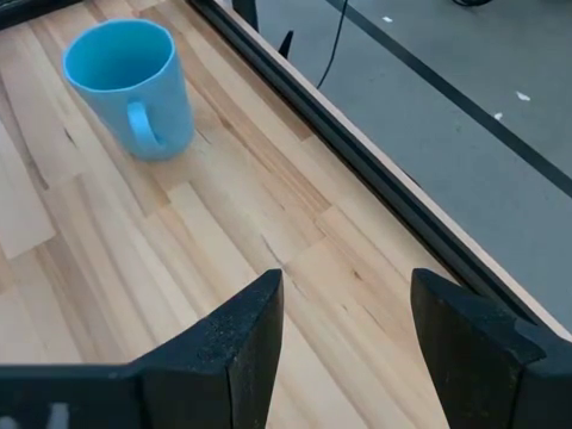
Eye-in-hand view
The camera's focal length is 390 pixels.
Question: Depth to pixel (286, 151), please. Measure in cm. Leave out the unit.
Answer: 39.2

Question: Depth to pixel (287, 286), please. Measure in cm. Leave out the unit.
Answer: 32.3

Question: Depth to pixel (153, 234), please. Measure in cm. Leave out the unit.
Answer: 35.3

